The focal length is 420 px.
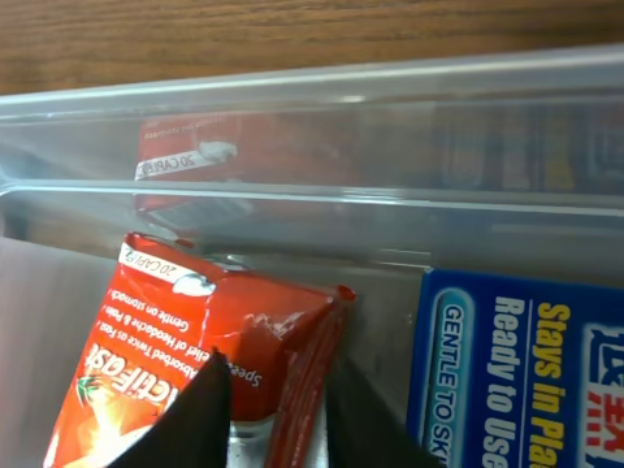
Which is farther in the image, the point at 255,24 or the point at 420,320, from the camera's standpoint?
the point at 255,24

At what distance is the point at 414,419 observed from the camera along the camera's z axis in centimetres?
9.6

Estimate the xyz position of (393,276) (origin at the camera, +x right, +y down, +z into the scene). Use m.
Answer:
(0.025, 0.013, 0.134)

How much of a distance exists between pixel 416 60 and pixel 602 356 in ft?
0.34

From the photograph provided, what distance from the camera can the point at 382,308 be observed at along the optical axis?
0.437 feet

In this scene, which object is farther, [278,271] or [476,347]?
[278,271]

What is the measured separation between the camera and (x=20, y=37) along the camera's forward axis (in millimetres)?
218

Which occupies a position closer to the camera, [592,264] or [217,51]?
[592,264]

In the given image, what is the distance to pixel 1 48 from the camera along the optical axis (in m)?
0.22

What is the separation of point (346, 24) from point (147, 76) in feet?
0.30

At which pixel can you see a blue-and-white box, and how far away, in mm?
[542, 371], 92 mm

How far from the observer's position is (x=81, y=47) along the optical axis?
201 mm

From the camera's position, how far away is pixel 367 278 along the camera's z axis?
136mm

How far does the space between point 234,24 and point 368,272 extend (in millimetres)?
119

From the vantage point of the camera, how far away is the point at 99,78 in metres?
0.19

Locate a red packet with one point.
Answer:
(159, 378)

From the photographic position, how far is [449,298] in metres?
0.10

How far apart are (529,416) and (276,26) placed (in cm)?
15.6

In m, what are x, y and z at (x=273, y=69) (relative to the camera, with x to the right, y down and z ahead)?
(-0.015, -0.065, 0.165)
